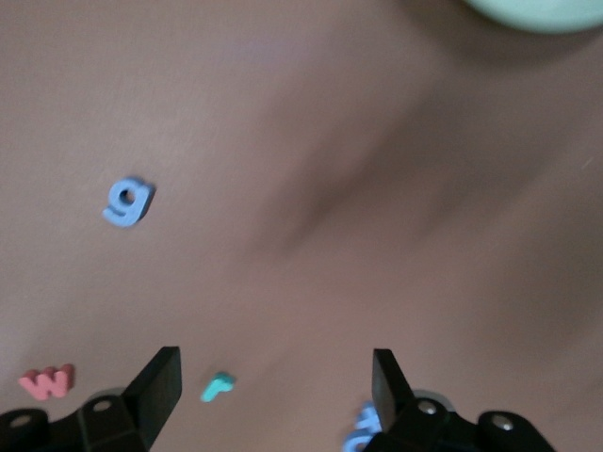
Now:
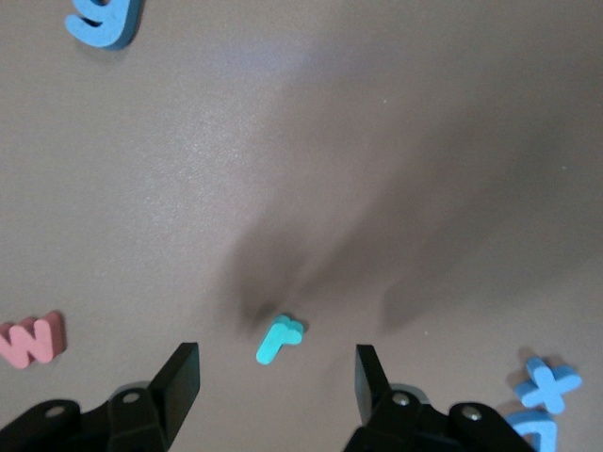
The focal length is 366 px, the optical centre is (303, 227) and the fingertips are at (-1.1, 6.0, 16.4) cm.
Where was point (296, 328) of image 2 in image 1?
[229, 381]
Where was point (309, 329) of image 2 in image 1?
[237, 381]
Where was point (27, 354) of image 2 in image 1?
[47, 391]
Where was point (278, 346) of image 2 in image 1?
[216, 392]
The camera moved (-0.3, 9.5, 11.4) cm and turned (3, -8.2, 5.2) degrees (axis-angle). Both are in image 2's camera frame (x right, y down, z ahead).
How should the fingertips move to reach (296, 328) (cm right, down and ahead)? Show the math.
Match in image 1: (229, 381)
Lens distortion: small
Corrected for the turn = (229, 381) rotated by (-3, 8.2, -5.2) degrees = (296, 405)
Disparity in y = 405 − 328 = 77 px
Pixels from centre = 405 − 227 = 178 px
Depth = (focal length × move down − pixels from centre × move ahead) ÷ disparity = (366 × 9.5 − 178 × 11.4) ÷ 77 = (3477 − 2029.2) ÷ 77 = 1447.8 ÷ 77 = 18.8 cm
Right of the camera = (x − centre x) × depth ÷ focal length = (296 − 303) × 18.8 ÷ 366 = -0.4 cm
Down from the camera = (y − centre y) × depth ÷ focal length = (328 − 227) × 18.8 ÷ 366 = 5.2 cm
From the fingertips = (right, down, depth) − fingertips = (-0.4, 5.2, 18.8) − (-1.1, 6.0, 16.4) = (0.7, -0.8, 2.4) cm
Between the fingers? no
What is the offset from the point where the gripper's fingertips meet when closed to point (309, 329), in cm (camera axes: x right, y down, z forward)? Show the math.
Match in image 1: (237, 381)
Lens distortion: small
Corrected for the turn = (237, 381) rotated by (-3, 8.2, -5.2) degrees = (304, 405)
Disparity in y = 405 − 329 = 76 px
Pixels from centre = 405 − 227 = 178 px
Depth = (focal length × move down − pixels from centre × move ahead) ÷ disparity = (366 × 9.5 − 178 × 11.4) ÷ 76 = (3477 − 2029.2) ÷ 76 = 1447.8 ÷ 76 = 19.1 cm
Right of the camera = (x − centre x) × depth ÷ focal length = (309 − 303) × 19.1 ÷ 366 = 0.3 cm
Down from the camera = (y − centre y) × depth ÷ focal length = (329 − 227) × 19.1 ÷ 366 = 5.3 cm
From the fingertips = (right, down, depth) − fingertips = (0.3, 5.3, 19.1) − (-1.1, 6.0, 16.4) = (1.4, -0.7, 2.7) cm
Between the fingers? no
